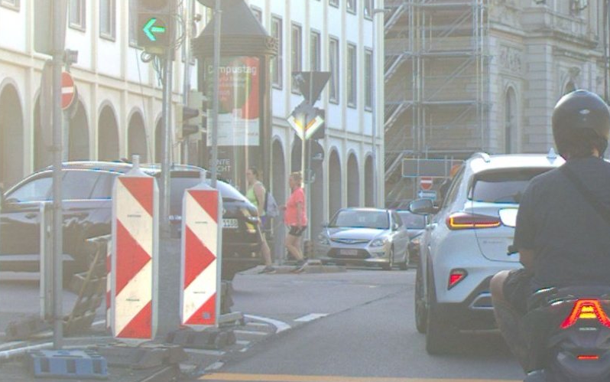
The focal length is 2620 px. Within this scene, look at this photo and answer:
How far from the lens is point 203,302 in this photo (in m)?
19.3

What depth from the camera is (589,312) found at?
1086cm

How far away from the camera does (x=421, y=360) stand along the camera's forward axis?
1885 cm

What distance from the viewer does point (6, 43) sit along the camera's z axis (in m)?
52.0

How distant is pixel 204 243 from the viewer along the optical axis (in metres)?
19.4

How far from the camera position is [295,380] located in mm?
16759

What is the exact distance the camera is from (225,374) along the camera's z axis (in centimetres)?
1706

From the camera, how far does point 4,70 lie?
171 ft

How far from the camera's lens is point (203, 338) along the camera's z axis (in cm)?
1947
